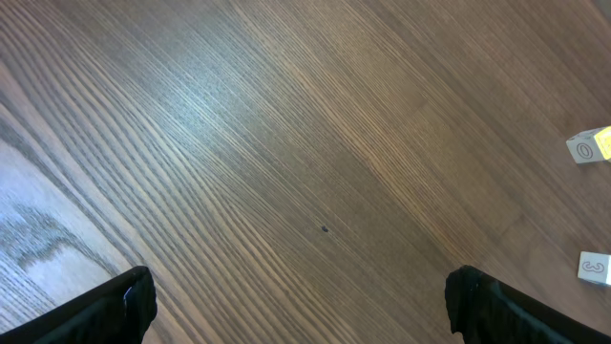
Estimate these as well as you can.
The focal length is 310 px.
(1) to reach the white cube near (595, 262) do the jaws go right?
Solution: Yes.
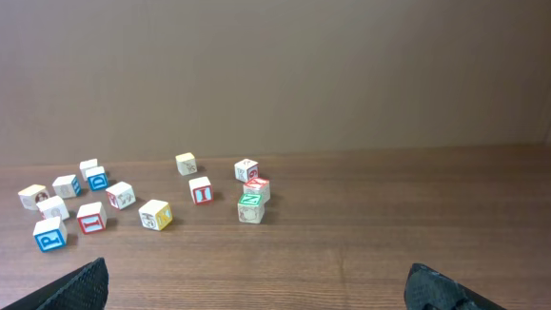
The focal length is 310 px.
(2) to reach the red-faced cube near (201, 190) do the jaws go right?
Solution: No.
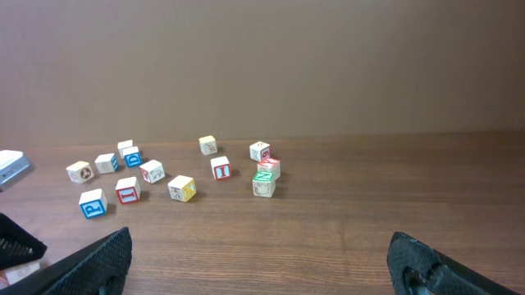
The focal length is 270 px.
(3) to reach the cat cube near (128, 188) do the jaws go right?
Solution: No.
